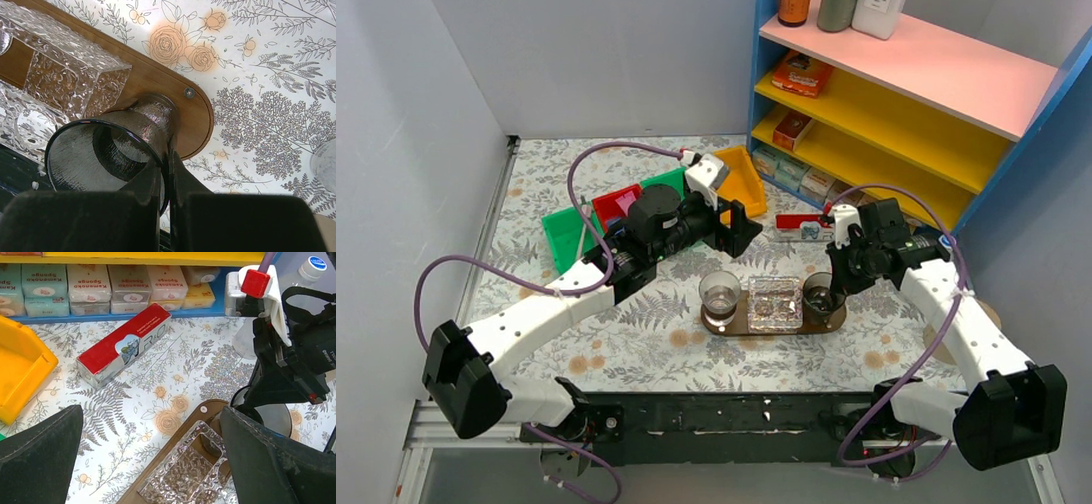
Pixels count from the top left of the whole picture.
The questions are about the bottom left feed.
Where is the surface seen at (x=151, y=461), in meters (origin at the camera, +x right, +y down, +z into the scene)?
(-0.023, 0.118, 0.390)

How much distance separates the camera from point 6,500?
0.234ft

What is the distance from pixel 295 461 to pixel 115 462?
0.353m

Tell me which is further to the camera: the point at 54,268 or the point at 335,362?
the point at 54,268

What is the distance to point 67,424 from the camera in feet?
0.400

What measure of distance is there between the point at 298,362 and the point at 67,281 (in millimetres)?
382

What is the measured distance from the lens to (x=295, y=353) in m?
0.254

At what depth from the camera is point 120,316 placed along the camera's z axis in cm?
51.6

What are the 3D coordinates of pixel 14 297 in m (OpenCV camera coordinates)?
(-0.242, -0.126, 0.422)

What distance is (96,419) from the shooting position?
1.382 feet

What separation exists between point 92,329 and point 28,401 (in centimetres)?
17.0

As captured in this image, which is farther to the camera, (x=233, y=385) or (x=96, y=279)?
(x=233, y=385)

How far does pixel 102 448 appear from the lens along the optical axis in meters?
0.402

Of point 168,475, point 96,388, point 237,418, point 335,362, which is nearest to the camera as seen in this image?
point 237,418

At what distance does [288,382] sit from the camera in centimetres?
29.9

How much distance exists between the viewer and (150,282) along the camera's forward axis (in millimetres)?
497

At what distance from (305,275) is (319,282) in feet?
0.699

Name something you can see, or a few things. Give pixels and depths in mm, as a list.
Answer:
- sponge packs (90, 286): 458 mm
